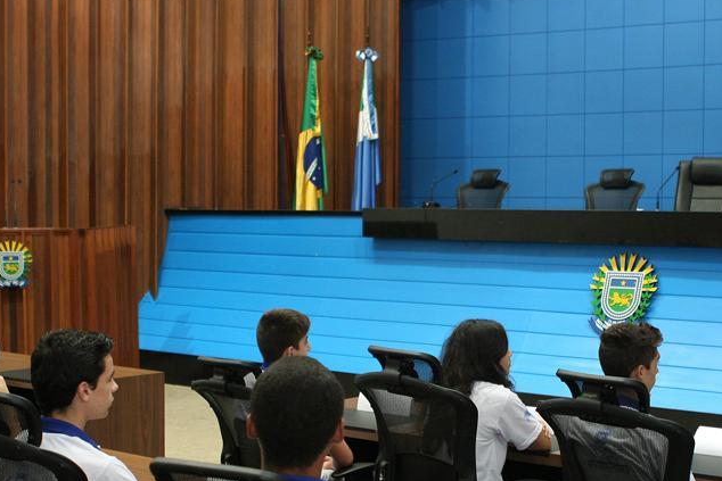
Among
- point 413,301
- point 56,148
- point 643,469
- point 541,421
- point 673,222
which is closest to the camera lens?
point 643,469

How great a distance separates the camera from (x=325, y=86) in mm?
10480

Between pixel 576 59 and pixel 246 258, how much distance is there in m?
3.69

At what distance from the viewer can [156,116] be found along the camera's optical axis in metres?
10.1

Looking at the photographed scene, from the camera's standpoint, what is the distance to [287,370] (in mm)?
2053

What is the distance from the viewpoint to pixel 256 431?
6.76 feet

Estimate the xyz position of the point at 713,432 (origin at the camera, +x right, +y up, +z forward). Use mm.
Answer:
(1112, -607, 3639)

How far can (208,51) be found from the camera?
33.7ft

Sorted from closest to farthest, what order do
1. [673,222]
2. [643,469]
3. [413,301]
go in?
[643,469] < [673,222] < [413,301]

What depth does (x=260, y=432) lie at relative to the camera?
2047 mm

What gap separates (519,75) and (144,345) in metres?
4.17

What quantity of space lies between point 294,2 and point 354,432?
6.91 metres

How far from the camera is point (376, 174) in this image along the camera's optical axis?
10.2m

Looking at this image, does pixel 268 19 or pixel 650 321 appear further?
pixel 268 19

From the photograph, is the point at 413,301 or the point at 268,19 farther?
the point at 268,19

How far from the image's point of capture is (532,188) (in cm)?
1075

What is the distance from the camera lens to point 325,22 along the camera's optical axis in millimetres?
10488

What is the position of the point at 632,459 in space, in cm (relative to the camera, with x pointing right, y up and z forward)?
(72, -58, 306)

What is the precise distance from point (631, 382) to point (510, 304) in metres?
4.34

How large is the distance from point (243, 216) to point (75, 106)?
1.99 m

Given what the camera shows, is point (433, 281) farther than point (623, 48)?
No

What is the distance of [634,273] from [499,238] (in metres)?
0.94

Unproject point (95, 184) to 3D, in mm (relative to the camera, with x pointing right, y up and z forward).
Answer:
(-2211, 461, 9957)
